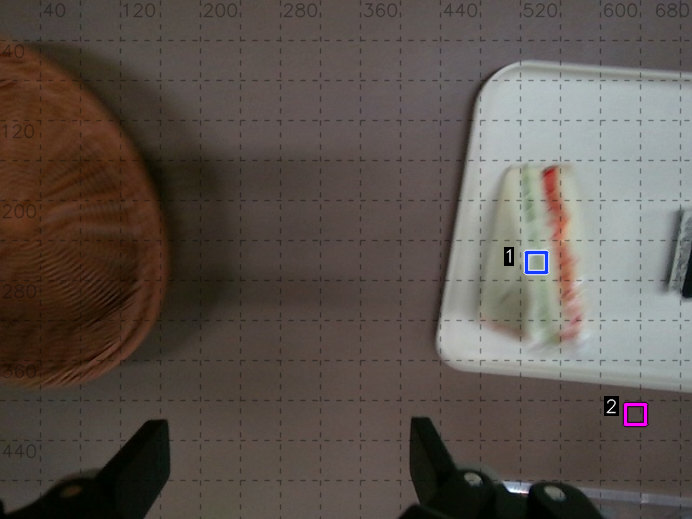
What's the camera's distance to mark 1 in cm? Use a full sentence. Mark 1 is at a depth of 34 cm.
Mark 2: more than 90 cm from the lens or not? Nope.
